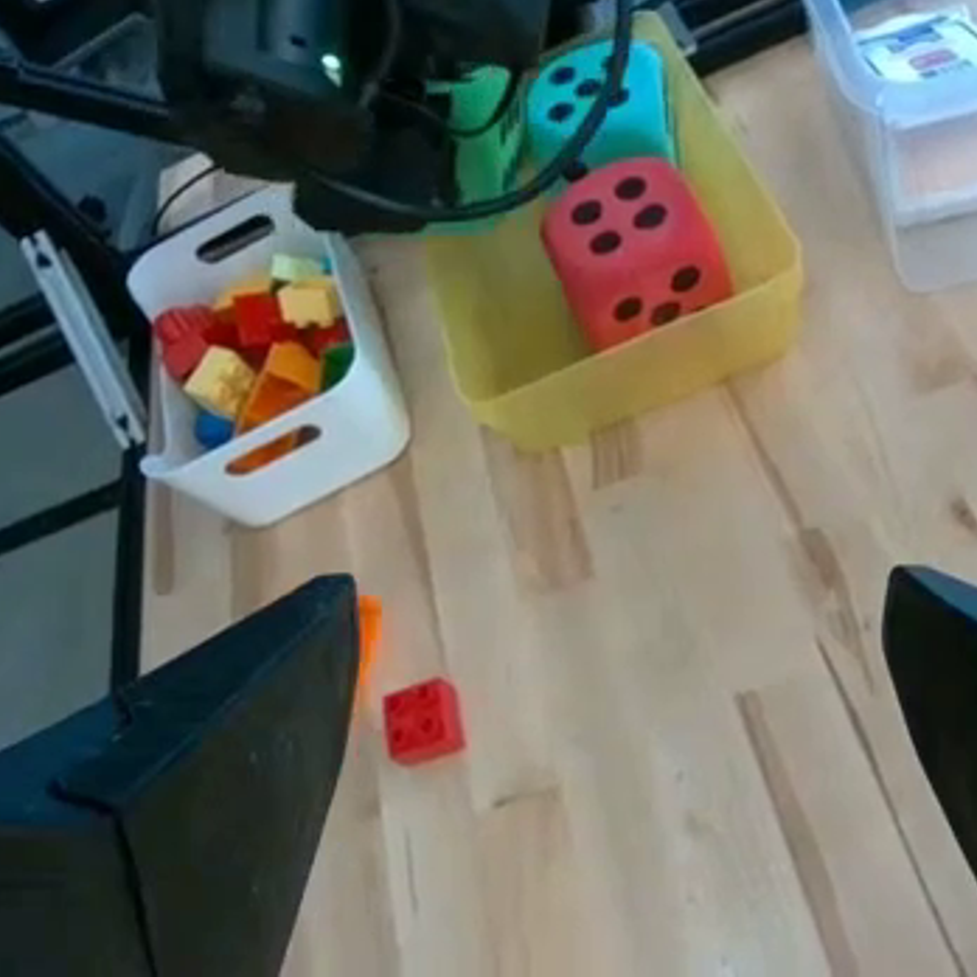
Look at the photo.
the yellow tray located at column 546, row 388 distance from lens - 46 centimetres
the yellow tray located at column 546, row 388 left or right of hand - left
forward gap from the gripper tips along the tool axis to the red die located at column 633, row 248 - 37 centimetres
